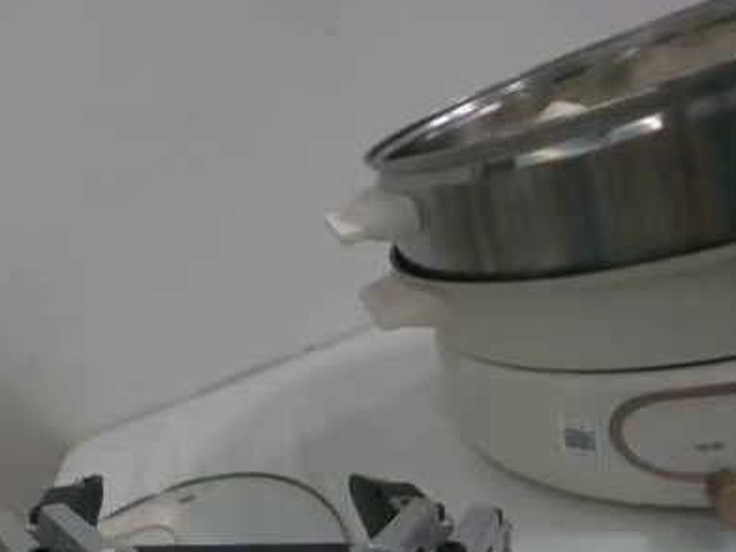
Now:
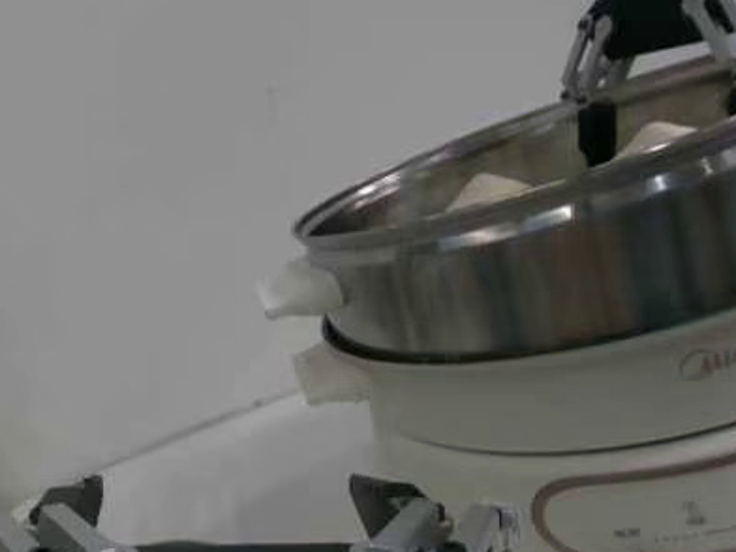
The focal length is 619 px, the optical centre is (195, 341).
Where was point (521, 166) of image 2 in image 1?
[598, 92]
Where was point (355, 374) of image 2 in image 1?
[427, 299]
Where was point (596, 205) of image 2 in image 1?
[688, 112]
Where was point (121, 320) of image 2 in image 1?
[179, 266]
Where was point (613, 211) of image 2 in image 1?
[705, 117]
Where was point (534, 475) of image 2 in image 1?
[614, 392]
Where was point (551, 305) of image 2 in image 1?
[636, 215]
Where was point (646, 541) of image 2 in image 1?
[729, 455]
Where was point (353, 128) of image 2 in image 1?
[415, 65]
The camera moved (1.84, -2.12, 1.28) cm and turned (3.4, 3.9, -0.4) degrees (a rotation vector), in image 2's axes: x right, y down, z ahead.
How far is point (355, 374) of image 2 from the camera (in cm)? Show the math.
In image 1: (427, 299)
Lens distortion: small
Without the rotation = (427, 299) rotated by (-3.4, -3.9, 0.4) degrees = (380, 338)
Parallax in y = 338 − 374 = -36 px
Pixels from centre = 338 − 341 = -3 px
Depth = (focal length × move down − pixels from centre × move ahead) / parallax = (619 × (-2.12) − (-3) × 1.28) / (-36) = (-1312.28 − (-3.84)) / (-36) = -1308.44 / (-36) = 36.3 cm
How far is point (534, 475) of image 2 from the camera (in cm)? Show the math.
In image 1: (614, 392)
Lens distortion: small
Without the rotation = (614, 392) rotated by (-3.4, -3.9, 0.4) degrees = (557, 429)
Parallax in y = 429 − 475 = -46 px
Pixels from centre = 429 − 341 = 88 px
Depth = (focal length × move down − pixels from centre × move ahead) / parallax = (619 × (-2.12) − 88 × 1.28) / (-46) = (-1312.28 − 112.64) / (-46) = -1424.92 / (-46) = 31.0 cm
